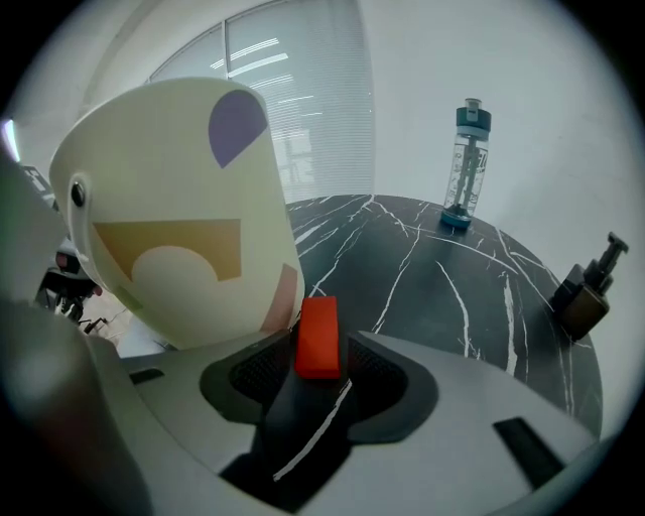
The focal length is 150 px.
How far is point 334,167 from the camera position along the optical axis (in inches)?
43.75

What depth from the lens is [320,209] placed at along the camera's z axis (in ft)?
1.319

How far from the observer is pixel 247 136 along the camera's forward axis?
0.063 meters

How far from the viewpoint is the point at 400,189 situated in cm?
105.1

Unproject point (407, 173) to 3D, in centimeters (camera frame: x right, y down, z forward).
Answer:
(63.1, -59.9, 95.1)

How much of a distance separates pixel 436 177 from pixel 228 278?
116.2 cm

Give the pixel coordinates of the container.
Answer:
(172, 221)

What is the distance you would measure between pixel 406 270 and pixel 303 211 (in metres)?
0.305

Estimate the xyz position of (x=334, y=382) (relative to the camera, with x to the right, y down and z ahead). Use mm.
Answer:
(10, 99, 98)

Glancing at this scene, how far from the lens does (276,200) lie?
0.103 meters

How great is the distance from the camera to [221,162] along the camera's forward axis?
0.055 meters

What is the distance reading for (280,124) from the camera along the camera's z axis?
3.058ft

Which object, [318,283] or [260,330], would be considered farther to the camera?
[318,283]

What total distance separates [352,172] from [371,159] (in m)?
0.183

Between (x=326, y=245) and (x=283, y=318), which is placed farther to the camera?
(x=326, y=245)

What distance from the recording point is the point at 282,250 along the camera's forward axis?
115 millimetres

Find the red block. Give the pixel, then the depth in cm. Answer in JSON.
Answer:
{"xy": [319, 336], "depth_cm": 11.6}

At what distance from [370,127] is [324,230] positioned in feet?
3.690
